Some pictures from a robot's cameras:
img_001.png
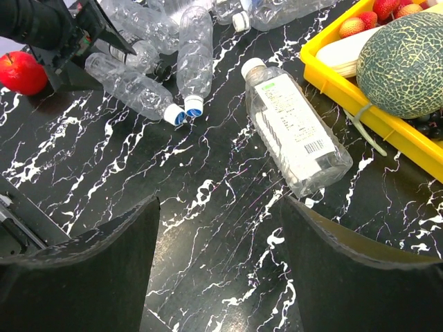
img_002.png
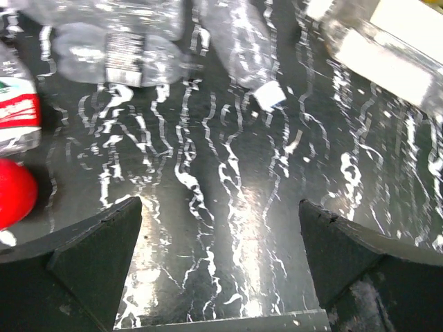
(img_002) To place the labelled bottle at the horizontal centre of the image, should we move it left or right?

right

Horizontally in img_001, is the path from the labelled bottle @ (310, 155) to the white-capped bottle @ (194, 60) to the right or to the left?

left

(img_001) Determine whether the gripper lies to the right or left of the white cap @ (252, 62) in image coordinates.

left

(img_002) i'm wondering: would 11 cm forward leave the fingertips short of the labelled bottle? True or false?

true

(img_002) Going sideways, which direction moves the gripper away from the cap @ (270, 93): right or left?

left

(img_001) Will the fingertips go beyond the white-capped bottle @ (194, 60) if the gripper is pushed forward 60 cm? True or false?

true

